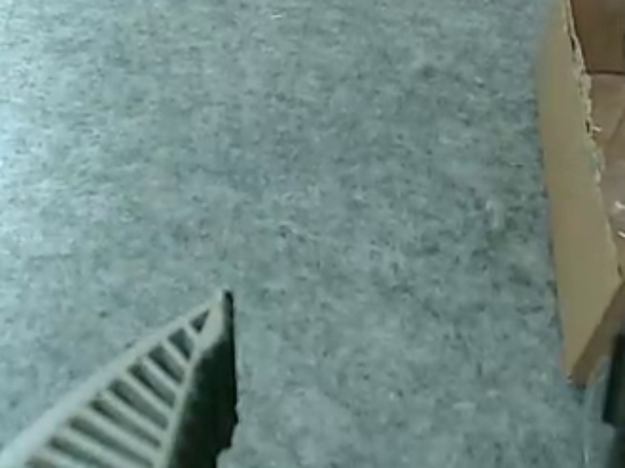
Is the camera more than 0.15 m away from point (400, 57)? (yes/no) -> Yes
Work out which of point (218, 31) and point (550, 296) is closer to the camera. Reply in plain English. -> Going with point (550, 296).
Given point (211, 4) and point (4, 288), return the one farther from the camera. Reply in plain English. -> That would be point (211, 4).
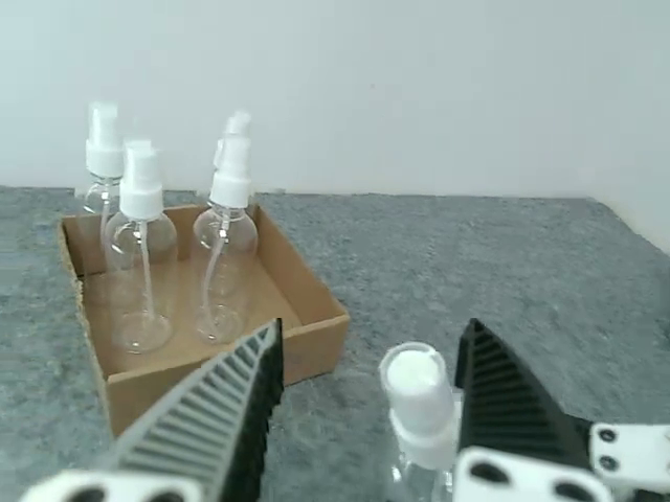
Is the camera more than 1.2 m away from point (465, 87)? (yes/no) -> No
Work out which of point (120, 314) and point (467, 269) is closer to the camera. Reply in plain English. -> Going with point (120, 314).
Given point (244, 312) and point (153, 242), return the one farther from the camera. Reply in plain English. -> That would be point (244, 312).
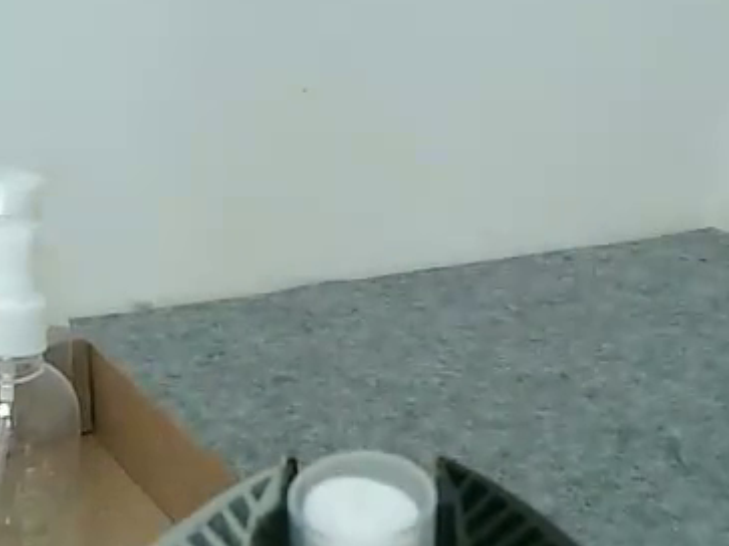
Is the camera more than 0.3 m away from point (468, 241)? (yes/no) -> Yes
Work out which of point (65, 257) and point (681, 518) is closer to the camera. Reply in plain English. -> Going with point (681, 518).
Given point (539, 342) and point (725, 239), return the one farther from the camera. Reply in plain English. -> That would be point (725, 239).
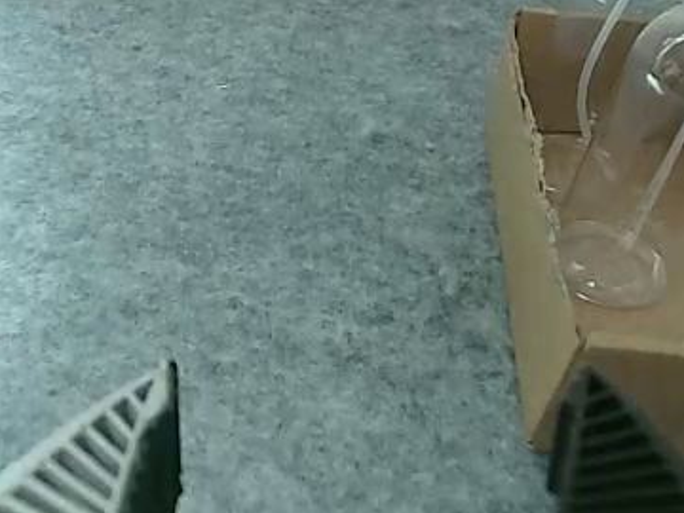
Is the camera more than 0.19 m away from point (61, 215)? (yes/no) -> Yes
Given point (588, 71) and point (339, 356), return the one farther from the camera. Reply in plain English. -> That would be point (588, 71).
